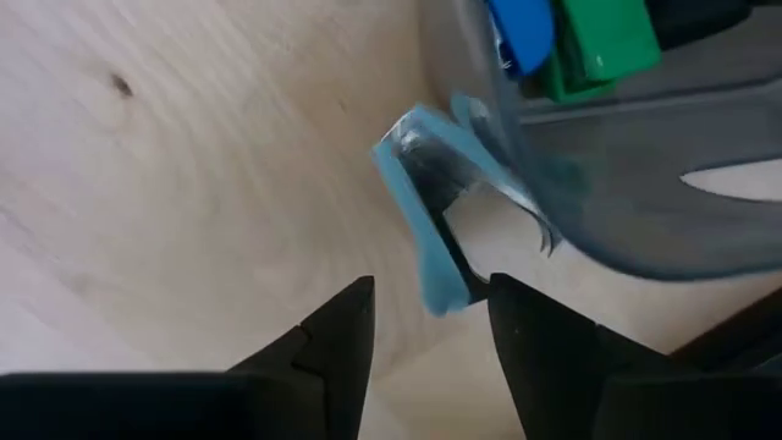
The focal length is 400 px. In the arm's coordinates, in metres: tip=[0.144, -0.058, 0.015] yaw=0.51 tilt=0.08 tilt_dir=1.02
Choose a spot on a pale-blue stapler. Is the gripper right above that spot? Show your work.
Pale-blue stapler: pixel (420, 194)
Spot straight below the gripper: (419, 254)
Error right in the image ~ -0.002 m
Error up in the image ~ 0.023 m
Image right, in the arm's axes = (cos(yaw), sin(yaw)) = (cos(0.51), sin(0.51)) = (0.873, 0.488)
Image up, in the arm's axes = (-sin(yaw), cos(yaw)) = (-0.488, 0.873)
Move = error right * image right + error up * image up = -0.002 * (0.873, 0.488) + 0.023 * (-0.488, 0.873) = (-0.013, 0.019) m
New position = tip + move = (0.144, -0.058) + (-0.013, 0.019) = (0.131, -0.039) m
Length of the move = sqrt((-0.013)**2 + 0.019**2) = 0.023 m
Lined up (within 0.02 m)? 0.023 >= 0.02, so no
